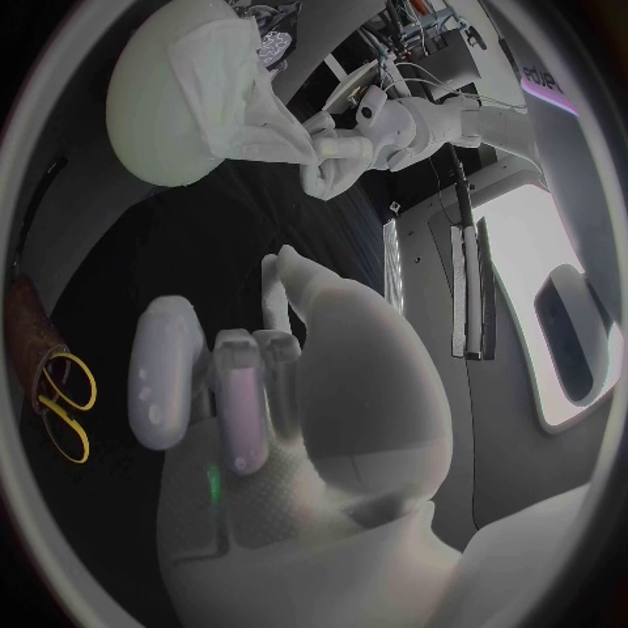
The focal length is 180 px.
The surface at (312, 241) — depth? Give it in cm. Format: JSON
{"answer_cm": 108.5}

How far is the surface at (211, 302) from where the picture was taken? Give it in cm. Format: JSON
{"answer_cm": 58.6}

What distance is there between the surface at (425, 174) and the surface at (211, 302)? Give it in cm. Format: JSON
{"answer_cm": 288.0}

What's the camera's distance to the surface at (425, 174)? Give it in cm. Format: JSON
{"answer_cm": 189.9}

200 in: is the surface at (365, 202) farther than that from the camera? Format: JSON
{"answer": false}

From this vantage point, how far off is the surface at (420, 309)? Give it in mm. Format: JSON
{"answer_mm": 1507}

